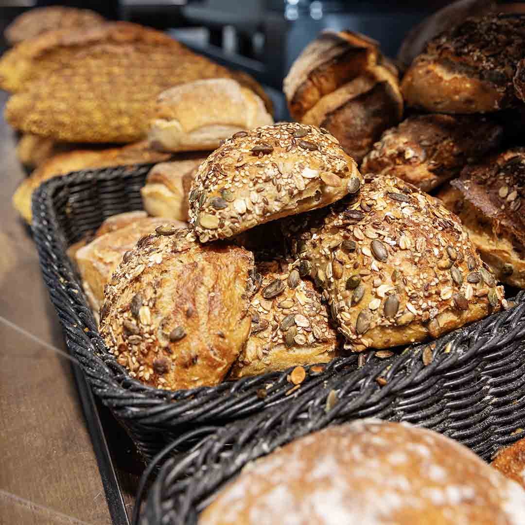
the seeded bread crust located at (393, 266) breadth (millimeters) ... 81
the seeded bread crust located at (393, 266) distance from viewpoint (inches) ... 14.9
